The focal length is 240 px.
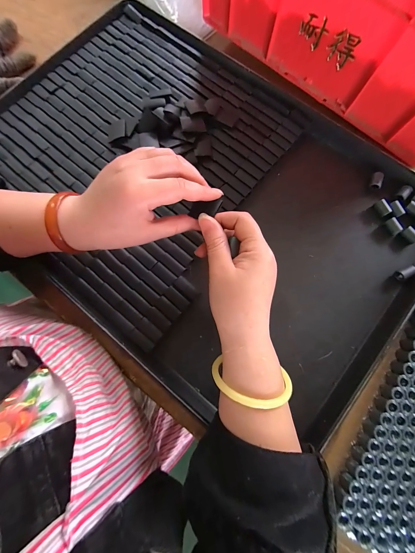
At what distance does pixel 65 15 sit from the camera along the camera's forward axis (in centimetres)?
41.1

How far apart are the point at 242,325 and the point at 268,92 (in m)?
0.342

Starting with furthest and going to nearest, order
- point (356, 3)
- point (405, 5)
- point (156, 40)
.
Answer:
point (156, 40)
point (356, 3)
point (405, 5)

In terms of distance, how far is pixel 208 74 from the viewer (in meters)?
0.356

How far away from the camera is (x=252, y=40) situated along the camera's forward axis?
0.346m

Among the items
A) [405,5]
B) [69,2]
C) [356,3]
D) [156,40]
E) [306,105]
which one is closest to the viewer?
[405,5]

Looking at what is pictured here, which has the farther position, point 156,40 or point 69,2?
point 69,2

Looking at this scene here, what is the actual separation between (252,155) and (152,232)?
0.627 ft

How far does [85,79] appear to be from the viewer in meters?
0.359

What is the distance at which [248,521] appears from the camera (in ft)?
0.584

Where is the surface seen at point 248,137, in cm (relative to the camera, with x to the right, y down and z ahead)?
(5.8, -19.4, 33.0)

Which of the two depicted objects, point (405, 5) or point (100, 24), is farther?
point (100, 24)

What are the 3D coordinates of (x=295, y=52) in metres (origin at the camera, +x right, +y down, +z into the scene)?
(0.119, -0.303, 0.317)

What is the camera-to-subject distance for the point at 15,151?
338 mm

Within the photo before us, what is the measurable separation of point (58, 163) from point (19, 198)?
11.9cm

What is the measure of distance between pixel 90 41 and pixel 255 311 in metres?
0.486

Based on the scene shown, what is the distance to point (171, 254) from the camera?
30.3 centimetres

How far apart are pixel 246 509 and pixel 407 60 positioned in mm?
444

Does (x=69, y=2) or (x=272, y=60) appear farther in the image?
(x=69, y=2)

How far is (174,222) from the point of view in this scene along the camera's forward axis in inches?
9.26

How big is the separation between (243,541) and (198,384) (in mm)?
130

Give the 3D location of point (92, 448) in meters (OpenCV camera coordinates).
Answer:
(-0.086, 0.128, 0.189)

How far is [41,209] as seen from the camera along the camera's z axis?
0.232 meters
